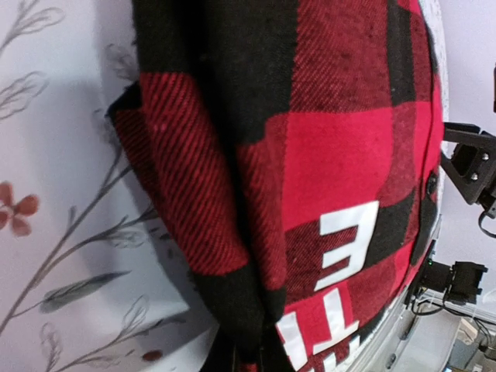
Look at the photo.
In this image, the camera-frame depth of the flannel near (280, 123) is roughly 64 mm.
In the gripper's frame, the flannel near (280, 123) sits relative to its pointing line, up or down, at 73 mm up.
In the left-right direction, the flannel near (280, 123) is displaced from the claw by 8 mm to the right.
